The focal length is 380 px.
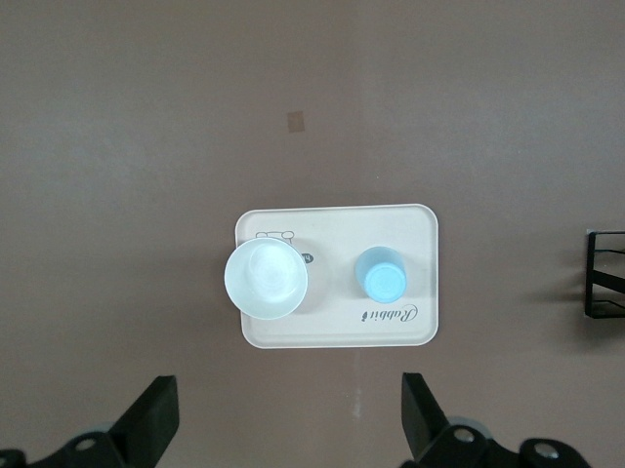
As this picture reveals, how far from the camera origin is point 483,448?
0.324 ft

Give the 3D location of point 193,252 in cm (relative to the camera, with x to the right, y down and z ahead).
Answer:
(-19.1, 2.2, 59.4)

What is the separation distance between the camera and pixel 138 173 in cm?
58.4

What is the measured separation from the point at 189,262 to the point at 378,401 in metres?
0.374

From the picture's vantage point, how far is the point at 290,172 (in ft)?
1.871

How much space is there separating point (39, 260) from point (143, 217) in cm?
19.3

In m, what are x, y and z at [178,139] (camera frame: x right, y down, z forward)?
(-0.209, -0.150, 0.574)

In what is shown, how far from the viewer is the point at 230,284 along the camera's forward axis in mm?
546

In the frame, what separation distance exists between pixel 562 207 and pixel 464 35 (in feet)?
0.944

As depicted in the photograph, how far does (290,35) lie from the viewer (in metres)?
0.545

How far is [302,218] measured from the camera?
57.7cm

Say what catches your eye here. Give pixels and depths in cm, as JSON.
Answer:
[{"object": "tray", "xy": [332, 228], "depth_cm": 57.6}]

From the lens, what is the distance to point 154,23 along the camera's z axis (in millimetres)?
554

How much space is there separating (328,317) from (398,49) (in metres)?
0.411

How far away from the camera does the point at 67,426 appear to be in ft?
2.113

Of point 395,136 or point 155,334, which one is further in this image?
point 155,334

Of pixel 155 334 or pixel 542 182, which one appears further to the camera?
pixel 155 334

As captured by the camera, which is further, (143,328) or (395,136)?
(143,328)
